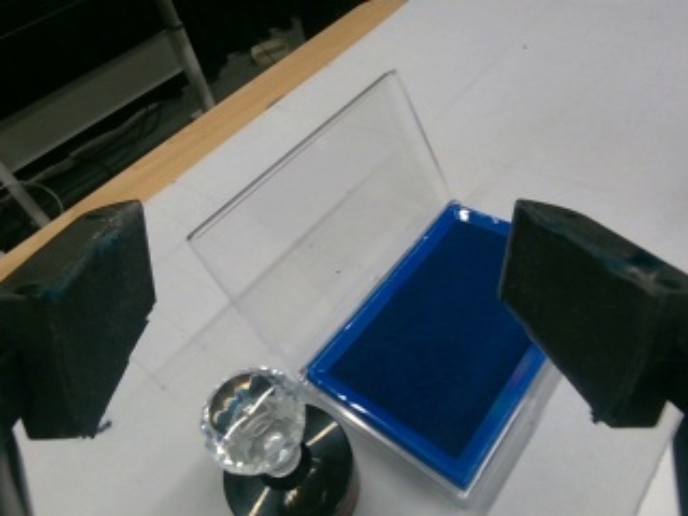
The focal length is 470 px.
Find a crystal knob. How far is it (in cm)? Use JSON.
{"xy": [254, 411], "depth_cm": 14.5}
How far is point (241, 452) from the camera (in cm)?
14.3
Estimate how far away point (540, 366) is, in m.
0.194
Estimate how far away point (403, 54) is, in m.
0.442
